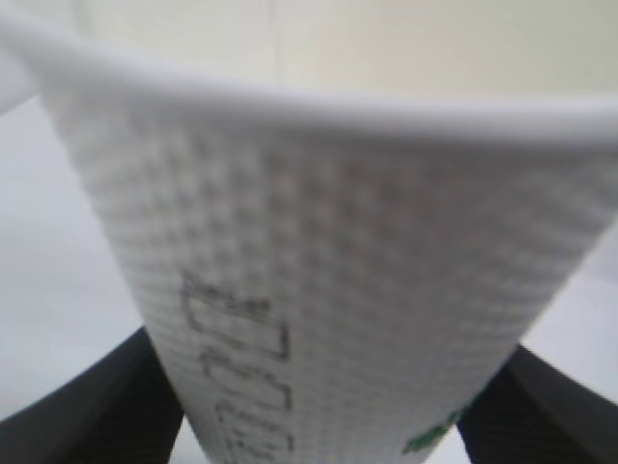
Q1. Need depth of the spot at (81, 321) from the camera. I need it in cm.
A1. 28.3

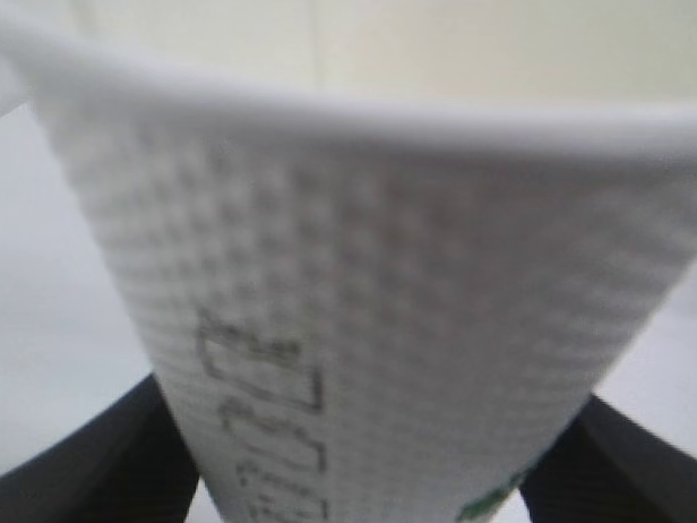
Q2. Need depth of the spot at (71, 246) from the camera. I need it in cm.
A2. 35.9

